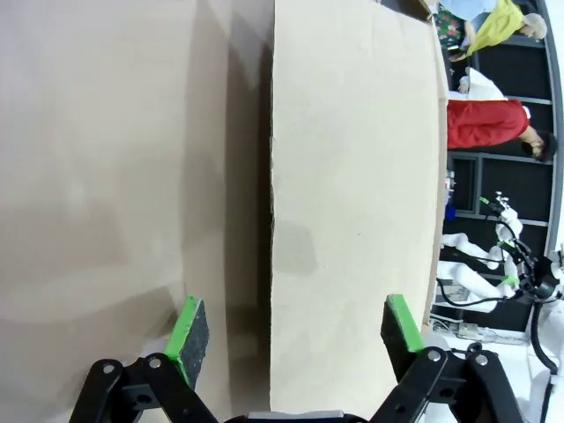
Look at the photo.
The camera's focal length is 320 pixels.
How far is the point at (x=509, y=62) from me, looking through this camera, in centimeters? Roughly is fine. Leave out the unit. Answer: 324
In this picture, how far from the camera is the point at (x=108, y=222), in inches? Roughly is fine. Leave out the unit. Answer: 4
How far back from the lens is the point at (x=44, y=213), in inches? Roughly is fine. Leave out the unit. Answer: 4
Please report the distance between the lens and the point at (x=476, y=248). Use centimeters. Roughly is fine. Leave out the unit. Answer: 235
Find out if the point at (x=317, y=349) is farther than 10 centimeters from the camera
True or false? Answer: True
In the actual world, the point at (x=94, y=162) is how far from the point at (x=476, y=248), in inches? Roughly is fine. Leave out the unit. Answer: 112
